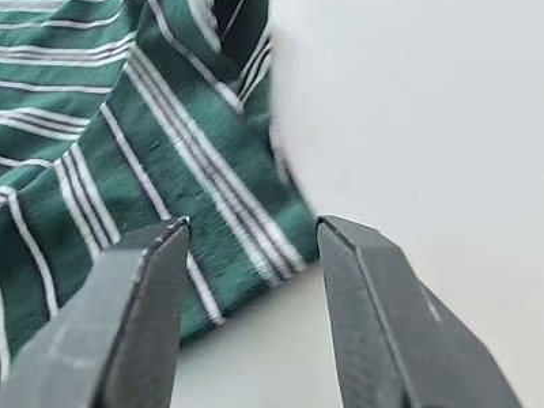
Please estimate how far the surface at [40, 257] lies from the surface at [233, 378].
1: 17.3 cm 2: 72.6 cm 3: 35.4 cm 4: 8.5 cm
4: 8.5 cm
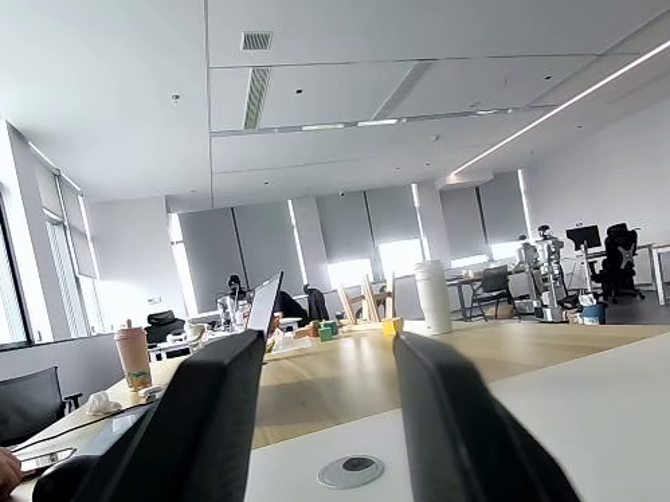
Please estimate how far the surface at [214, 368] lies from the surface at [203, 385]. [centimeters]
0.4 cm
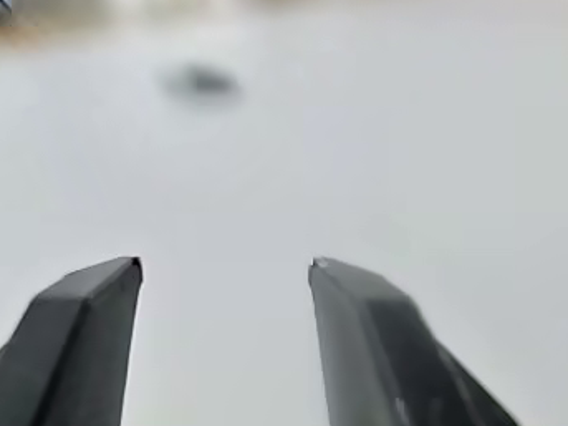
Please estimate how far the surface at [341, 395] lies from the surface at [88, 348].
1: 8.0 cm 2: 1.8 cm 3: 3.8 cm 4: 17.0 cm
3: 3.8 cm
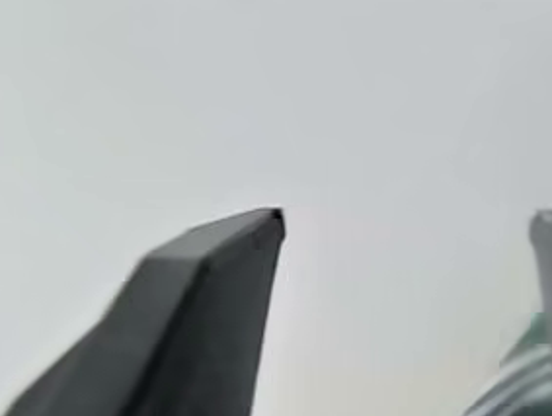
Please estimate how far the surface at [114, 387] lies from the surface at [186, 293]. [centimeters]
1.3 cm
